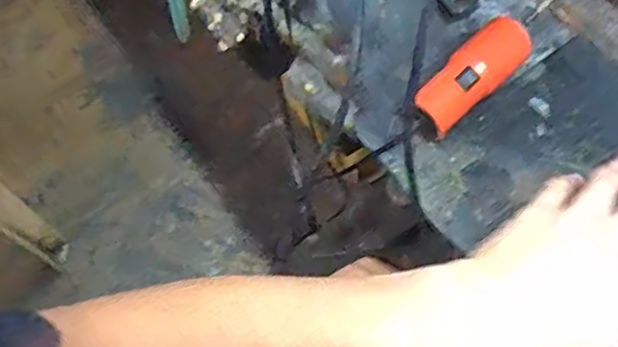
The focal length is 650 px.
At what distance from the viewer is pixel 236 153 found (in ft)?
4.143

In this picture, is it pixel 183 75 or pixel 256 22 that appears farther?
pixel 183 75

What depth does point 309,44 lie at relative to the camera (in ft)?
1.981

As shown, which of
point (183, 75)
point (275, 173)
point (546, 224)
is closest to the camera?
point (546, 224)

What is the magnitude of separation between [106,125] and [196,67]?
23.3 cm

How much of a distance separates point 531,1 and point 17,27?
54.21 inches

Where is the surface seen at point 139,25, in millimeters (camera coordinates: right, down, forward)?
(-380, -334, 1508)

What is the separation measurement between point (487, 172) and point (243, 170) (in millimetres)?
792

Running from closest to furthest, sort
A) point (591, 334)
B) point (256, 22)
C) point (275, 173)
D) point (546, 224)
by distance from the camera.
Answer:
point (591, 334)
point (546, 224)
point (256, 22)
point (275, 173)

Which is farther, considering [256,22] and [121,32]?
[121,32]

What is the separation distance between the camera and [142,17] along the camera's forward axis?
1502 millimetres

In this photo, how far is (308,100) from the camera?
596 millimetres

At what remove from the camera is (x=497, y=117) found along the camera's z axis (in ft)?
1.786

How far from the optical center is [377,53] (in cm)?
56.1

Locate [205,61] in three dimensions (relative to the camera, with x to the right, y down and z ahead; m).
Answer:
(-0.230, -0.250, 1.485)

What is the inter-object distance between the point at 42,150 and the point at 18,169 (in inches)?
2.67

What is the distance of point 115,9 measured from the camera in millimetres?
1523

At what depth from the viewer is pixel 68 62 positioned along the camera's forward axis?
1557 mm

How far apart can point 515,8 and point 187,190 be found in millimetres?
815

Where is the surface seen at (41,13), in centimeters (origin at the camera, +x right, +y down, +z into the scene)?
(-62.9, -37.7, 159.9)

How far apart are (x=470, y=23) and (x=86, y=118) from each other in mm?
1047

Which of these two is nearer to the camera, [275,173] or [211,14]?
[211,14]

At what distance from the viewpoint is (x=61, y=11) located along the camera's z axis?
5.186 ft
